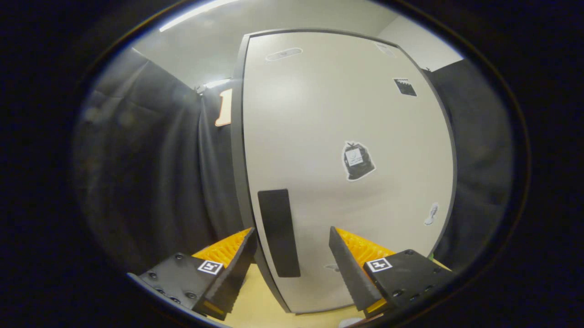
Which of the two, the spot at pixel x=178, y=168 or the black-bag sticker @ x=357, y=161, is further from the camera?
the spot at pixel x=178, y=168
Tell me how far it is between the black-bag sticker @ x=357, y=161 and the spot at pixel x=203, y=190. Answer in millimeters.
862 mm
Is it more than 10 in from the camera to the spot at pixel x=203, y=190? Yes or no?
yes
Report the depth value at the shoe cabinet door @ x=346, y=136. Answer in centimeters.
16.2 cm
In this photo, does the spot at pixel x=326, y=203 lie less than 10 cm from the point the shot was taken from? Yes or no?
no
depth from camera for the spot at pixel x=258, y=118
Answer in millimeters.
166 mm
